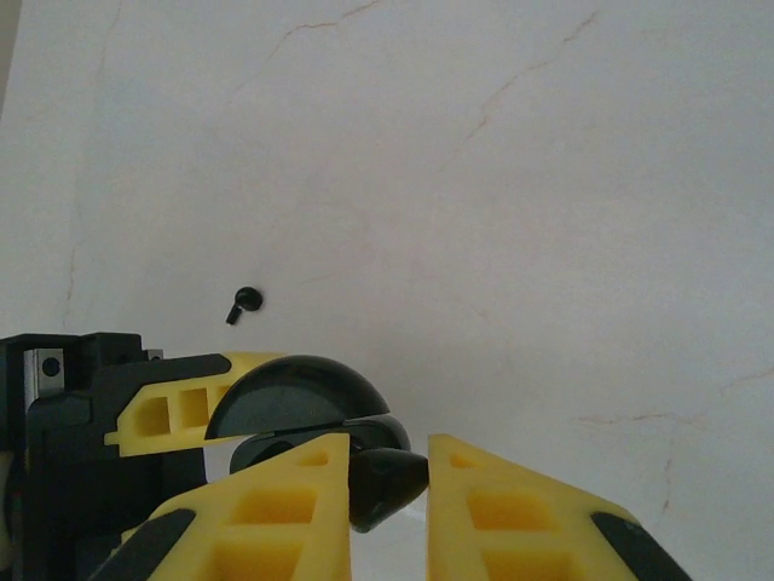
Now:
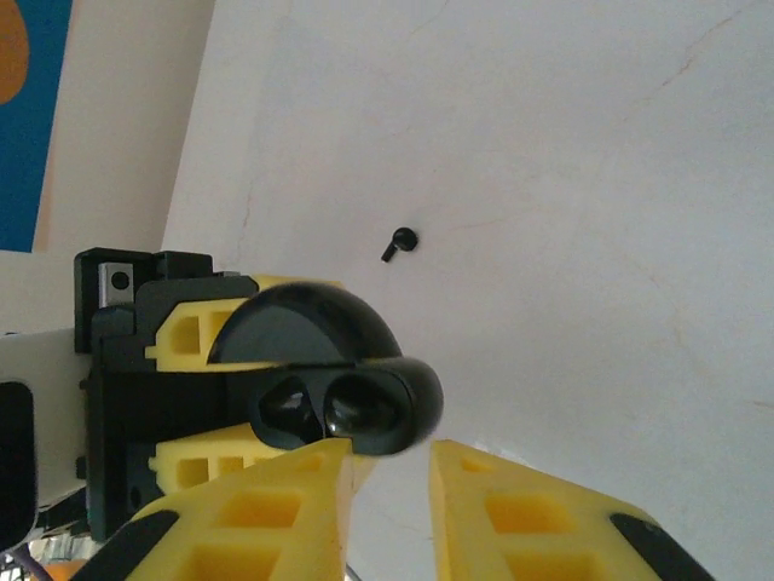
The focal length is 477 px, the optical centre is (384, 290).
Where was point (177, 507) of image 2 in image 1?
on the gripper
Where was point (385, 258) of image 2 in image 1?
[230, 321]
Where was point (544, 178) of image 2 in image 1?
[377, 227]
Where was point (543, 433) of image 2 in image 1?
hidden
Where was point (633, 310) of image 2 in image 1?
[470, 347]
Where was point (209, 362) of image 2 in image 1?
on the gripper
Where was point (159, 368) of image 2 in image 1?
moved
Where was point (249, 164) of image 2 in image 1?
[69, 229]
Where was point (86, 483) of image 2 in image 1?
moved
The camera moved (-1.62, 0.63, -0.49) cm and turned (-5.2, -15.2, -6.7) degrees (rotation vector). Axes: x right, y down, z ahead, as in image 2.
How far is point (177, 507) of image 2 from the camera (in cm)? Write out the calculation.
Same point in image 1: it moves with the camera, so can't triangulate
Depth ≈ 6.4 cm
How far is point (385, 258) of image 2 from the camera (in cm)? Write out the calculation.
Same point in image 1: (230, 321)
Lens distortion: small
With the camera's turn undone = (230, 321) rotated by (5.2, 15.2, 6.7) degrees = (361, 267)
Parallax in x = 361 - 385 = -24 px
Pixels from centre = 361 - 384 = -23 px
Depth = (focal length × move right - pixels from centre × move ahead) / parallax = (477 × (-1.62) - (-23) × (-0.49)) / (-24) = (-772.74 - 11.27) / (-24) = -784.01 / (-24) = 32.7 cm
